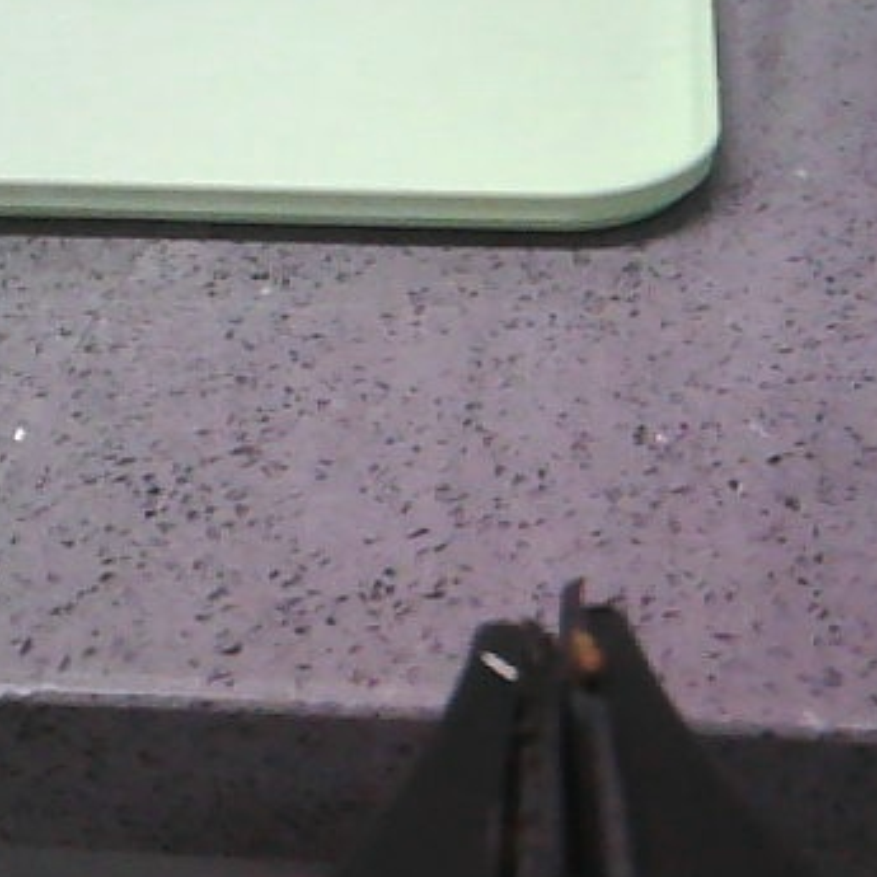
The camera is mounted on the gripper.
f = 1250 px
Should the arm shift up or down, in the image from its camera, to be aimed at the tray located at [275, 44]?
Up.
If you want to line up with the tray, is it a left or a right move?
Left.
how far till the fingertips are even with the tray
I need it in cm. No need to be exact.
28cm.
